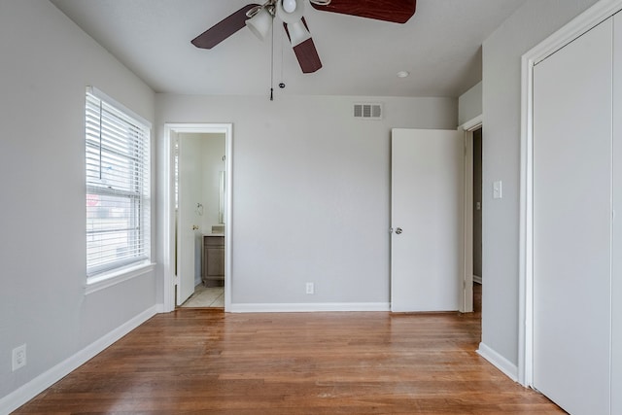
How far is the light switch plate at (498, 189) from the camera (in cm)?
212.2
